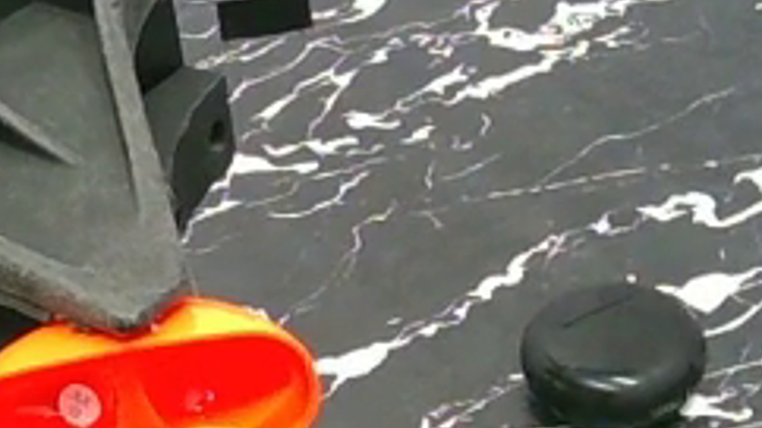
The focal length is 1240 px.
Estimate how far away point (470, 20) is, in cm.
52.4
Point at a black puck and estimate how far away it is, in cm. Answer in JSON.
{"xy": [612, 354], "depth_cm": 32.9}
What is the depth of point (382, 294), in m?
0.395
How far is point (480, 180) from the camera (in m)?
0.433
